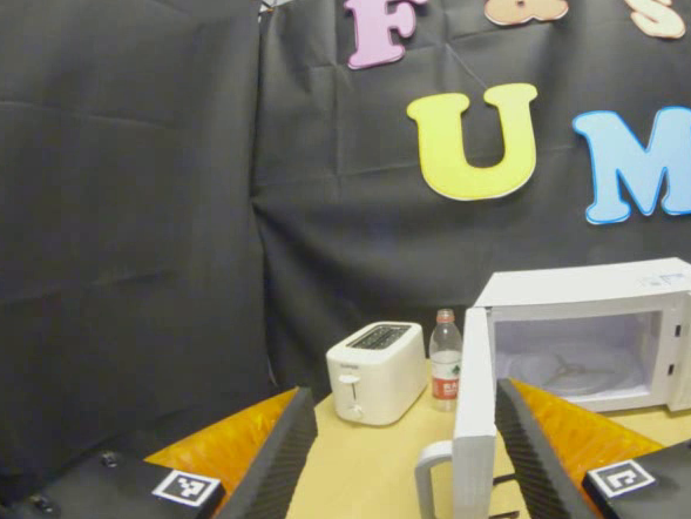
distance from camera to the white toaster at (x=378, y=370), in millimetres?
646

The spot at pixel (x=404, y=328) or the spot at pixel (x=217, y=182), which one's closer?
spot at pixel (x=404, y=328)

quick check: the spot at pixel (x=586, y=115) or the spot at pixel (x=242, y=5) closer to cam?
spot at pixel (x=586, y=115)

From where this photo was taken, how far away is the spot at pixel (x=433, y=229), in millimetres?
942

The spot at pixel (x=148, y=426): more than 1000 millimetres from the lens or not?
no

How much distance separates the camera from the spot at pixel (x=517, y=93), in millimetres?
809

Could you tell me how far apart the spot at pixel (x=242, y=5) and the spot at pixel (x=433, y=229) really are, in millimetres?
1198

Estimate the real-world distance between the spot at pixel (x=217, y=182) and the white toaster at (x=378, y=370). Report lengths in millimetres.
701

